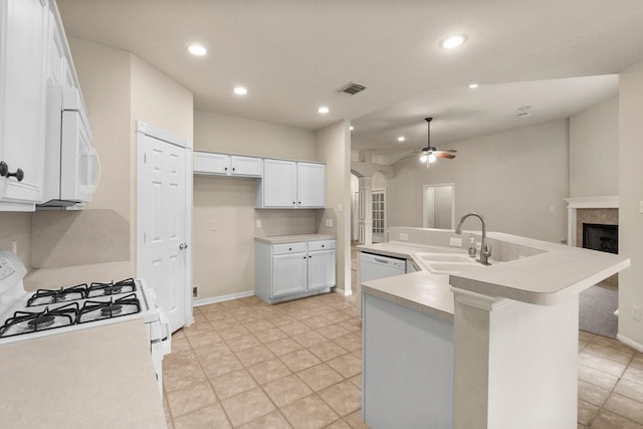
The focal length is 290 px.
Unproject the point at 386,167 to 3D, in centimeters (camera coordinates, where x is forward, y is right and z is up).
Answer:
(816, 181, 132)

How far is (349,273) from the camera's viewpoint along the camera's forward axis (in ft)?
14.5

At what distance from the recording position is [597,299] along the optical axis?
13.2 feet

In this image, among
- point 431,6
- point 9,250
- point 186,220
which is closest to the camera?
point 9,250

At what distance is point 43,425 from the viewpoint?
565 millimetres

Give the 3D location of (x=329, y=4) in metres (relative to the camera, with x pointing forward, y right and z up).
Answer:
(1.86, 0.05, 1.34)

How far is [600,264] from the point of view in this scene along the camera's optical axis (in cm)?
114

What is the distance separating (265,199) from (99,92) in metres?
2.18

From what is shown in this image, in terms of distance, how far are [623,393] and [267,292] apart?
11.3 ft

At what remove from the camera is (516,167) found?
19.0ft

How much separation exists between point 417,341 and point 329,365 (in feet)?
4.43

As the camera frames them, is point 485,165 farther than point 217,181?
Yes

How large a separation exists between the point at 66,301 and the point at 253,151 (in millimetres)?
3243

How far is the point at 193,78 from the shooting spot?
2.93m

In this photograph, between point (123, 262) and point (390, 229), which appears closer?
point (123, 262)

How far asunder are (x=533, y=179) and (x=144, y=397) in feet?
22.1

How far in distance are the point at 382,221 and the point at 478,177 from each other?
11.9ft

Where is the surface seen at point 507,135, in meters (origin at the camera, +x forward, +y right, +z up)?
(5.89, 3.76, 1.60)

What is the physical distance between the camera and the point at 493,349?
3.22 ft

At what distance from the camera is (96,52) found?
2305 mm

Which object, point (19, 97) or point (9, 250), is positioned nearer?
point (19, 97)

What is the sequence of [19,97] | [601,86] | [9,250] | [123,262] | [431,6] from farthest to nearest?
[601,86] > [123,262] > [431,6] > [9,250] > [19,97]

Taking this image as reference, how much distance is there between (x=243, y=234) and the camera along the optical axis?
423cm
